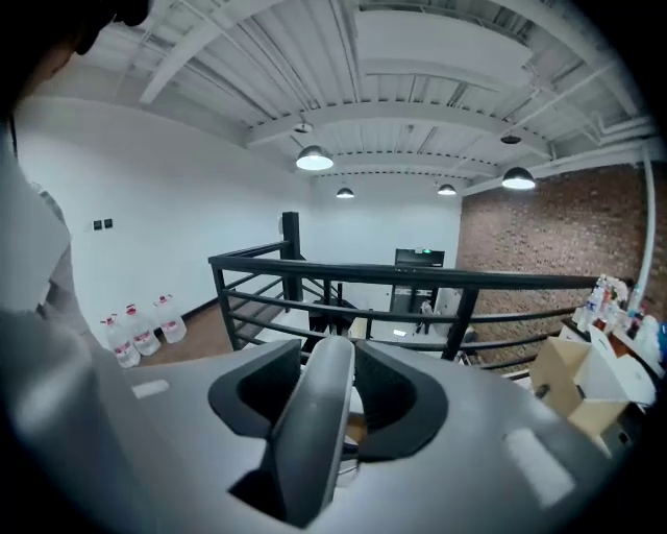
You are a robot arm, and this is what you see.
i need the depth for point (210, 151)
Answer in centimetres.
169.6 cm.
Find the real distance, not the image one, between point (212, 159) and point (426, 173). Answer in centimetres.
It comes to 603.7 cm.
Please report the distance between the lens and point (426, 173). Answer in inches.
Maybe 178.2 in.
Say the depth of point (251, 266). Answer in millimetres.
The camera is 791 mm from point (251, 266).
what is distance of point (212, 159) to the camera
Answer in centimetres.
Roughly 176.6 cm from the viewpoint.
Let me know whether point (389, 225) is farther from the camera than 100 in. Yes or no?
Yes
